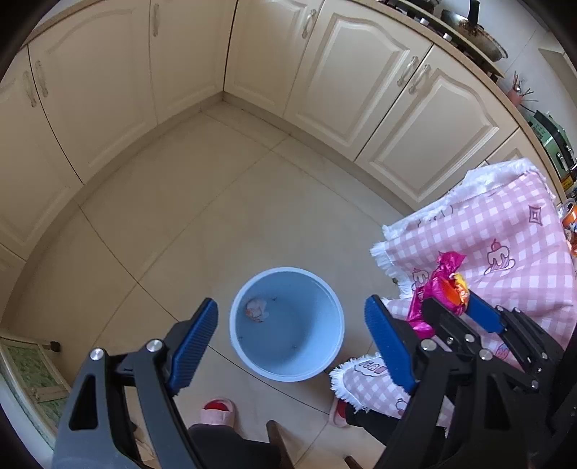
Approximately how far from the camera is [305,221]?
86.3 centimetres

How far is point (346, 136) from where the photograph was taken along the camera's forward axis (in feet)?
2.90

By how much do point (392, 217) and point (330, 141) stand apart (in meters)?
0.47

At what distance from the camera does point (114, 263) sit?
0.59 metres

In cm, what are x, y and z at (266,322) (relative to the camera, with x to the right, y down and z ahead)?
(-7.1, 24.0, 62.3)

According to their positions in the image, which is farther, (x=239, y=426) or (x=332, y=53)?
(x=332, y=53)

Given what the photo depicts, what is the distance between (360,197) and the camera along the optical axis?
99.5cm

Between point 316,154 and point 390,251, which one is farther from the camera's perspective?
point 316,154

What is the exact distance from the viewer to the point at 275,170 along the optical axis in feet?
3.06

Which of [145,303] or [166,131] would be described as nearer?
[145,303]

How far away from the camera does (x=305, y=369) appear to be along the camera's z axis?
1.426 ft

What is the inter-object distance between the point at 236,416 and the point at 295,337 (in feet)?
1.09

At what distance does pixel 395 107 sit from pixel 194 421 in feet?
4.21

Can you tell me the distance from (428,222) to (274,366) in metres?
0.48

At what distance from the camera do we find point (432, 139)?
0.66m

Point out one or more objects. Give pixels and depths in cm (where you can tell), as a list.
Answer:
- pink checked tablecloth (505, 231)
- tiled floor (202, 217): 75.7 cm

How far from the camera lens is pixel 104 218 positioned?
2.092ft

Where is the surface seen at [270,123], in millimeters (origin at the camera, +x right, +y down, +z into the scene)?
(-104, -618, 1054)
